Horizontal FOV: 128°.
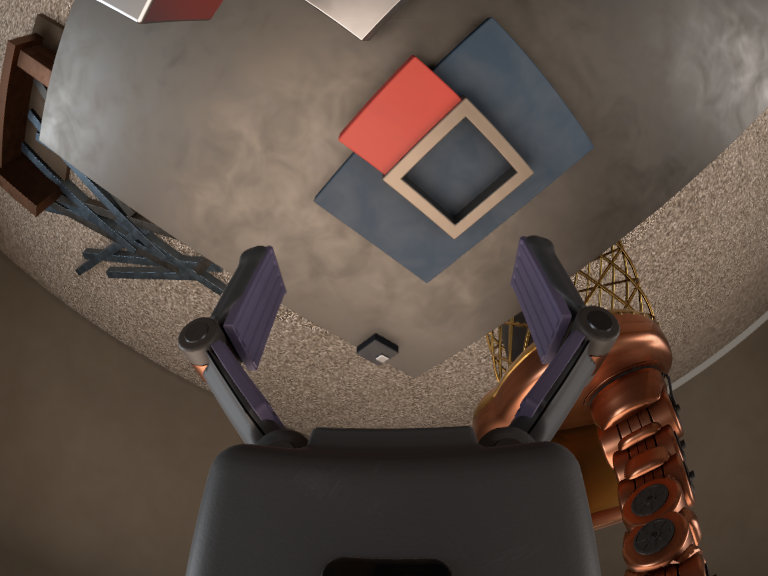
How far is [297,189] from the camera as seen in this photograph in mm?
415

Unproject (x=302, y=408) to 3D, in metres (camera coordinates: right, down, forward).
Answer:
(-0.627, 0.926, 2.477)

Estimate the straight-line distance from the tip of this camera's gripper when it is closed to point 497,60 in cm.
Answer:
29.7

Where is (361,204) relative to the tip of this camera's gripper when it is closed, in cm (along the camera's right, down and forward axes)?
(-3.3, -9.2, 27.6)

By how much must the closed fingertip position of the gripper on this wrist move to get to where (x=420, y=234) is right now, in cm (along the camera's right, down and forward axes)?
(4.2, -5.9, 30.3)

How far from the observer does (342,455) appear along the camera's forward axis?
0.181 feet

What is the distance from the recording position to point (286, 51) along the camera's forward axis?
0.984 ft

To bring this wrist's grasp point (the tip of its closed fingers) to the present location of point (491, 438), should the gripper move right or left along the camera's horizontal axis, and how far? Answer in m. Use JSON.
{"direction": "right", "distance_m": 0.018}

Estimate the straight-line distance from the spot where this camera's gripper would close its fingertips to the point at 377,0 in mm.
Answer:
227

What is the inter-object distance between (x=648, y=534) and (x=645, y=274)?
5.825 feet

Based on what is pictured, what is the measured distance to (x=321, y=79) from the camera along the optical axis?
1.061 ft

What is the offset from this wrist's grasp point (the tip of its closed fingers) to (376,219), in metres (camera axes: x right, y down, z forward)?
(-0.014, -0.076, 0.290)

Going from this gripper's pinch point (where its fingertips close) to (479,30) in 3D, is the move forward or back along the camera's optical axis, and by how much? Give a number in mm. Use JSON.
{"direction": "forward", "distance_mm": 134}

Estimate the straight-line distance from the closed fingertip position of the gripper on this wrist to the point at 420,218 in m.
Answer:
0.300

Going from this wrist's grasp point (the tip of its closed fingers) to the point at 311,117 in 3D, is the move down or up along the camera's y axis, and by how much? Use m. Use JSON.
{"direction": "up", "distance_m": 0.185}

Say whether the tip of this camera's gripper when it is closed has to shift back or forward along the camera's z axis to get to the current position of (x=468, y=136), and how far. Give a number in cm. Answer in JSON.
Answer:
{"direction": "forward", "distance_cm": 21.4}

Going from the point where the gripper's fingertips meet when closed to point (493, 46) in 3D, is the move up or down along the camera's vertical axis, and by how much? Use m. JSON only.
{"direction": "up", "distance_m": 0.239}

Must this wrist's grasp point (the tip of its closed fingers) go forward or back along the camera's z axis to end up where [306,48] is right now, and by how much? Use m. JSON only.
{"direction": "forward", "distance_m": 0.163}

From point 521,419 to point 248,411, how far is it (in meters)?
0.067

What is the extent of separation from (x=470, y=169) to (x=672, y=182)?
332 millimetres
